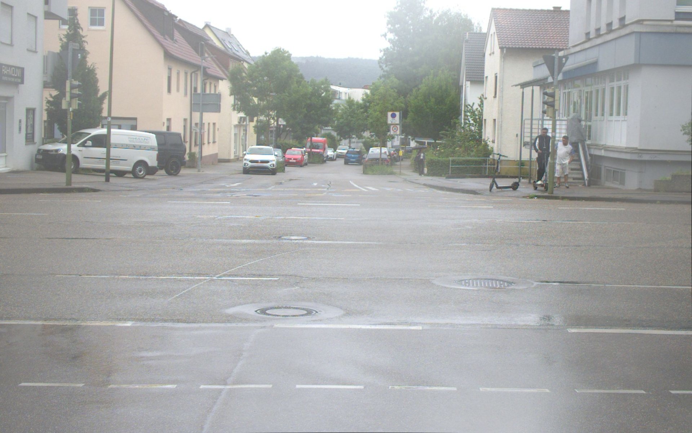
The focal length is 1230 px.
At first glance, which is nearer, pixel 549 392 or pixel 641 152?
pixel 549 392

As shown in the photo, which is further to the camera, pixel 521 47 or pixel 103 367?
pixel 521 47

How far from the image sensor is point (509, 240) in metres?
21.4

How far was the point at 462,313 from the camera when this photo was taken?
1383cm

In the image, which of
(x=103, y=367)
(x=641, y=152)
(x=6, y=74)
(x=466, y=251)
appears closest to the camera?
(x=103, y=367)

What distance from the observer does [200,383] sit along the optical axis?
9.75m

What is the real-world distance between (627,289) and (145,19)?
53.1 m

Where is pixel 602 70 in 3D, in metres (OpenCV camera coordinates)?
(9.39, -5.11, 44.87)

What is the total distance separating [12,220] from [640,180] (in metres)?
22.1

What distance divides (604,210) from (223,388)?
63.7 ft

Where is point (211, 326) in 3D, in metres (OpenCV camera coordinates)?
(-1.36, 1.17, 12.68)

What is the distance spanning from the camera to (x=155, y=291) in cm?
1523

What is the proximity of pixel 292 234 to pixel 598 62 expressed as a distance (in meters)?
24.1

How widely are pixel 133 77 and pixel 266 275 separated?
50.9 m

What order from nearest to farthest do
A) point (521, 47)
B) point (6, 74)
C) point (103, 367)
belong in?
point (103, 367) < point (6, 74) < point (521, 47)

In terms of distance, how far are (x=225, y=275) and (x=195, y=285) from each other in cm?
132

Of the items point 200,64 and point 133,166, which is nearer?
point 133,166

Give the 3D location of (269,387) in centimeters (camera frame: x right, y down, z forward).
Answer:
(-57, 132, 941)

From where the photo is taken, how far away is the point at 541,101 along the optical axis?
74226 mm

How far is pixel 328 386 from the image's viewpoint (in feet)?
31.0

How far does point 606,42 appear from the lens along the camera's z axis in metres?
44.0

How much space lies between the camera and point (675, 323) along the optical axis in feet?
43.9

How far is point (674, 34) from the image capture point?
36948 millimetres
